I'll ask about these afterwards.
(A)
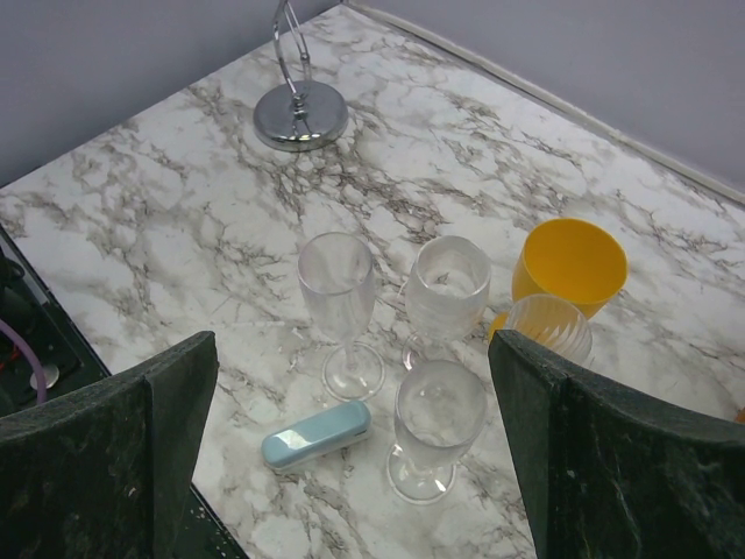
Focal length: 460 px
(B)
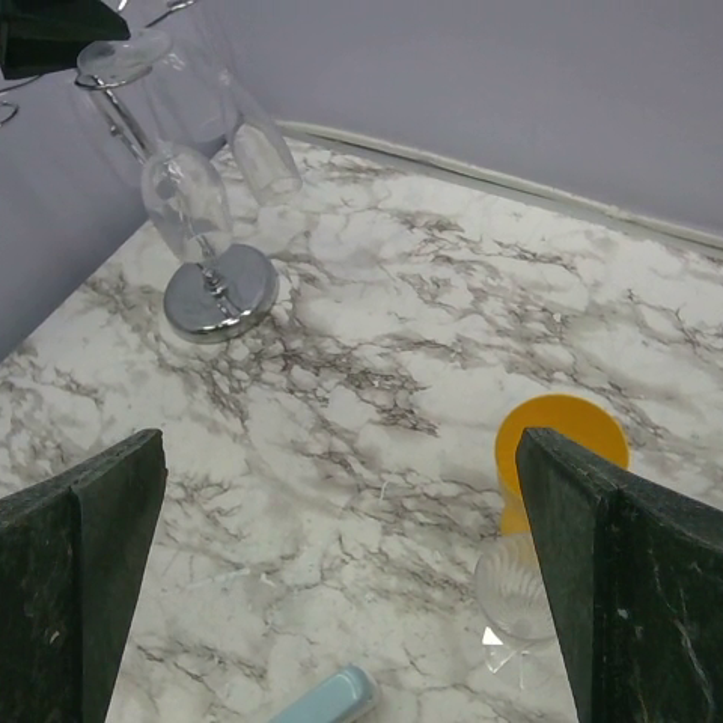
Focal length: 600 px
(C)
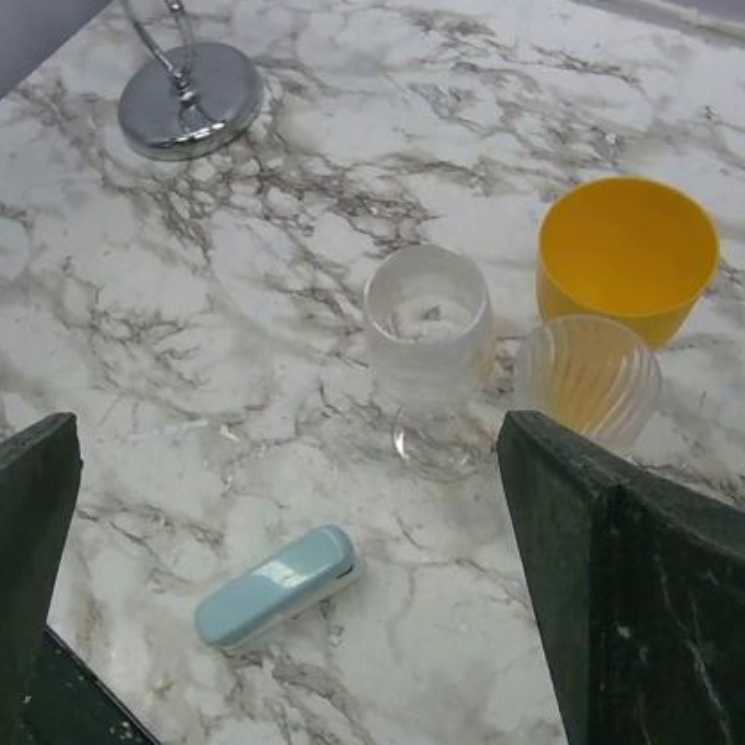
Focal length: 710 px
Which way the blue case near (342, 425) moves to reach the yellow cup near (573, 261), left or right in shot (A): right.
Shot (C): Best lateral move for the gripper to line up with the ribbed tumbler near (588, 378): right.
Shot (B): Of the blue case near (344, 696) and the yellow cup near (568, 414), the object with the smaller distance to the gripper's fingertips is the yellow cup.
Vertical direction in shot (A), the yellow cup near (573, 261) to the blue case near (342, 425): down.
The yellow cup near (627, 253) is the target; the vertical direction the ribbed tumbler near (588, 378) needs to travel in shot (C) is up.
